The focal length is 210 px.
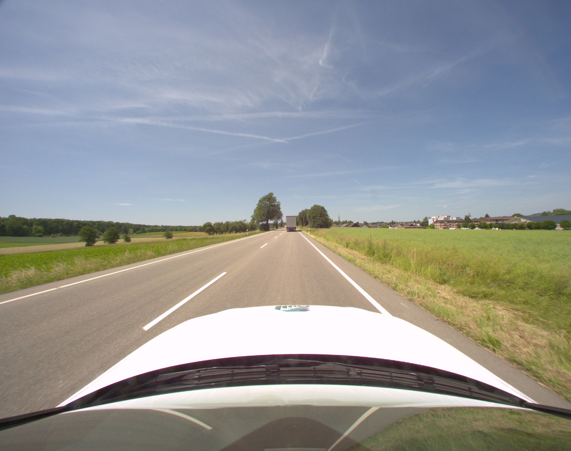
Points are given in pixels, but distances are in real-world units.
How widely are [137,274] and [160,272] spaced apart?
0.66m

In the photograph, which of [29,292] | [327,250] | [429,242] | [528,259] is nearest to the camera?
[29,292]

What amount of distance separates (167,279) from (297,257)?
5.51 meters

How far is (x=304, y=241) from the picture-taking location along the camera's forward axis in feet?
68.9

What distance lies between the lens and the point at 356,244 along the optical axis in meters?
14.8

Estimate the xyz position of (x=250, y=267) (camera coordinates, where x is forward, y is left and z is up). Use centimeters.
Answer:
(799, 144, -158)

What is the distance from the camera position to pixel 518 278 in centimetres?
590

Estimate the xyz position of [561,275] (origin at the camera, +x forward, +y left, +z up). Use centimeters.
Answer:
(550, -699, -129)

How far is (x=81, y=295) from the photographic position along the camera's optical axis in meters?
4.89

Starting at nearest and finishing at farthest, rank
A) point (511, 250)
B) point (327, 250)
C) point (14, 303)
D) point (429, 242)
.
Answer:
point (14, 303) < point (511, 250) < point (327, 250) < point (429, 242)

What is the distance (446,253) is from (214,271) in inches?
381

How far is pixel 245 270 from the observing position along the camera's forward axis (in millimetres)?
7496

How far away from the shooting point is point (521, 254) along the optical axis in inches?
305

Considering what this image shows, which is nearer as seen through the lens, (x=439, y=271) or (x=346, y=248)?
(x=439, y=271)

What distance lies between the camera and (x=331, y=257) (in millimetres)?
10164

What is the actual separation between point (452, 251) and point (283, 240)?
15581 millimetres

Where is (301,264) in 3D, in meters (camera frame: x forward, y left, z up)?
(8.53, -0.49, -1.58)

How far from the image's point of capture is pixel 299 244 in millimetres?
17674

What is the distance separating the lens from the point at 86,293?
5.09 meters

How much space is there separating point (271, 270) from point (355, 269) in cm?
291

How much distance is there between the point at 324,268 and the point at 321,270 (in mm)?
345

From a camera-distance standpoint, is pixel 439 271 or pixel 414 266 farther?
pixel 414 266

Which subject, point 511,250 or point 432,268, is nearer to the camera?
point 432,268
